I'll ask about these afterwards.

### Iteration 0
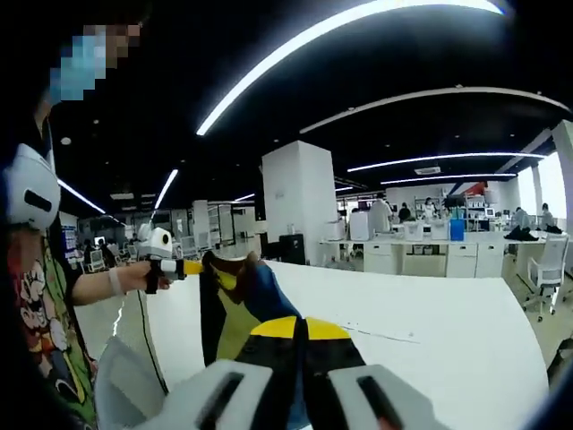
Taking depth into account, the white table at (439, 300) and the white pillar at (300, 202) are 2.68 meters apart.
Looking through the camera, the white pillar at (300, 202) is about 3.11 meters away.
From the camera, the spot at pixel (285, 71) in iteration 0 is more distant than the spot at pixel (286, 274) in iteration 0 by 0.39 meters.

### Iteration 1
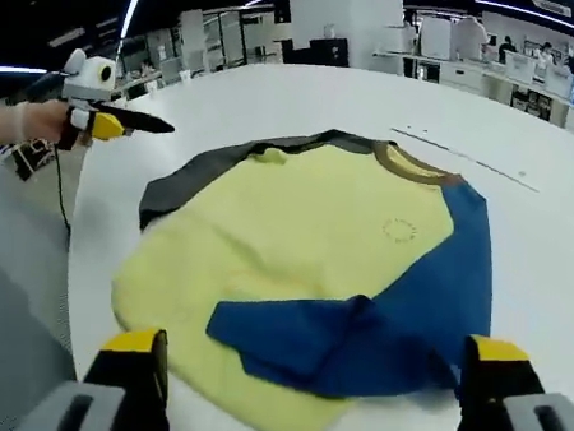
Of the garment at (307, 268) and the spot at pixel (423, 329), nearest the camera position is the spot at pixel (423, 329).
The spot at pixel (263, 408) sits 0.13 meters from the camera.

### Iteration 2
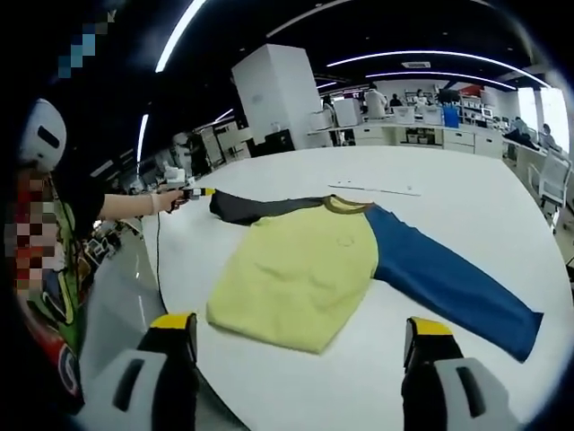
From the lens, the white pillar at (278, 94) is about 2.40 meters away.
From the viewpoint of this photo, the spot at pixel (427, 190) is 0.42 meters away.
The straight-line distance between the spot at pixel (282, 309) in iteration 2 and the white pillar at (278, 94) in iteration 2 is 3.08 meters.

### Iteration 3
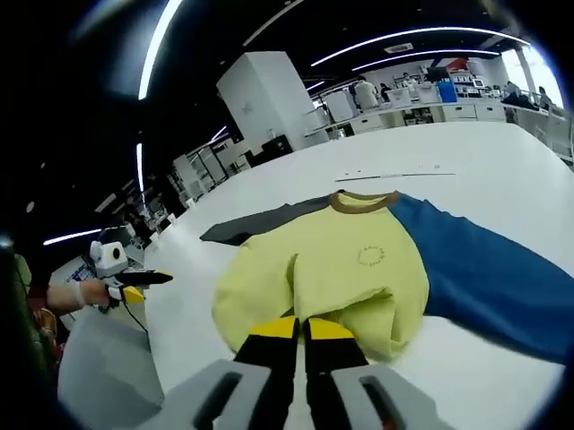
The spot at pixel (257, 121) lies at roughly 2.70 meters from the camera.

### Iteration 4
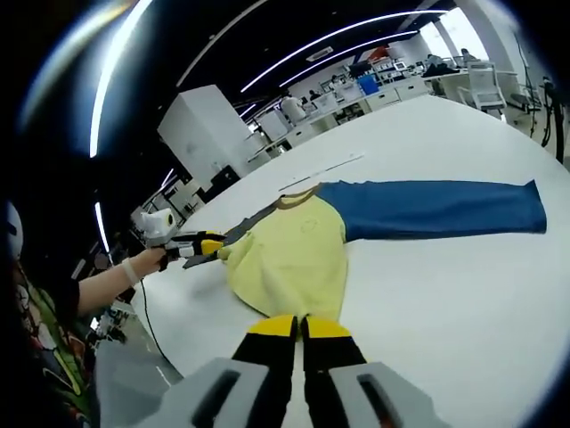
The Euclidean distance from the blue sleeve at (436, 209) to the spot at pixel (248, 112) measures 6.59 meters.
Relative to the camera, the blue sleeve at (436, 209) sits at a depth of 0.18 meters.
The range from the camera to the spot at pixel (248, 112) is 5.30 meters.
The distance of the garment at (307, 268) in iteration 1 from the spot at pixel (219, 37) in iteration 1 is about 6.39 meters.
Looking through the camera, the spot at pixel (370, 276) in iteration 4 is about 0.19 meters away.
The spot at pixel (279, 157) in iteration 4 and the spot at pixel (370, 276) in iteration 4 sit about 1.01 meters from each other.
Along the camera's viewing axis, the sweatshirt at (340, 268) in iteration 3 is 0.21 meters out.
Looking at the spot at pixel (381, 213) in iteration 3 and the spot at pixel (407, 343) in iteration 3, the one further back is the spot at pixel (381, 213) in iteration 3.
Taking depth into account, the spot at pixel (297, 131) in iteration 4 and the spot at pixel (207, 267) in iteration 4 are 2.19 meters apart.
